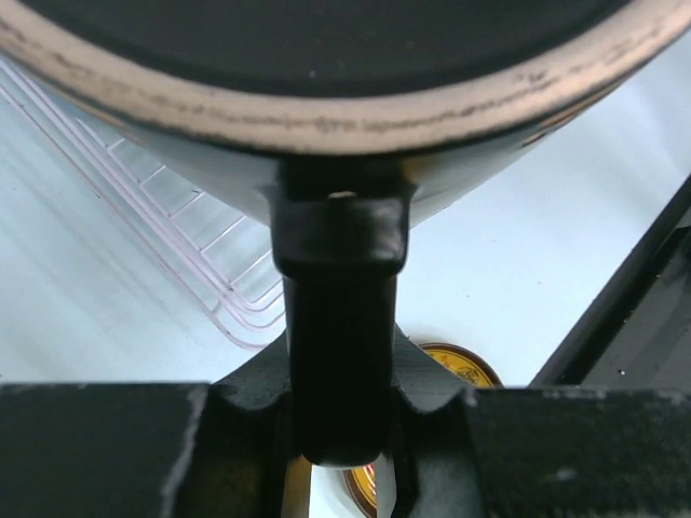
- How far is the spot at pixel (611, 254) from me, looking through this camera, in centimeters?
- That's 42.2 cm.
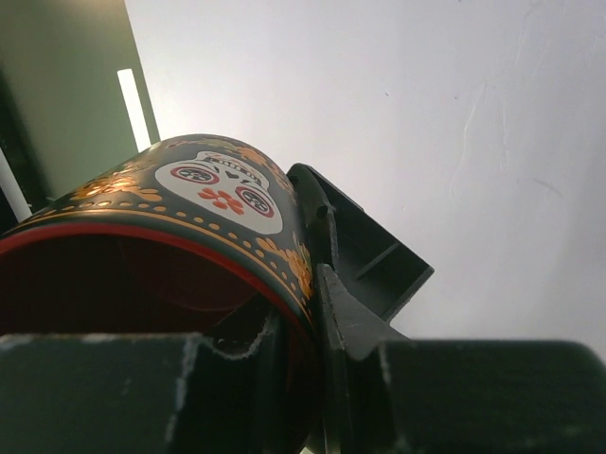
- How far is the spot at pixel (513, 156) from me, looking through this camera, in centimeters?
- That's 52.1 cm.
